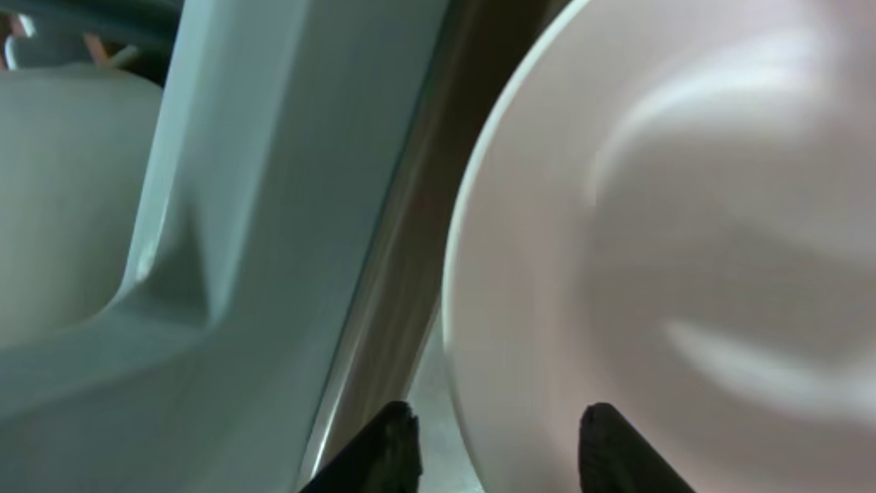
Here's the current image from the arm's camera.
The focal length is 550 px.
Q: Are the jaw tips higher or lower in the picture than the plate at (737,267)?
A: The jaw tips are lower in the picture.
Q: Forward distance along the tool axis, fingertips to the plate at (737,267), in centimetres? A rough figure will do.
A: Approx. 3 centimetres.
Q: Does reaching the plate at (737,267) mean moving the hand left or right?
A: It's right for the plate at (737,267).
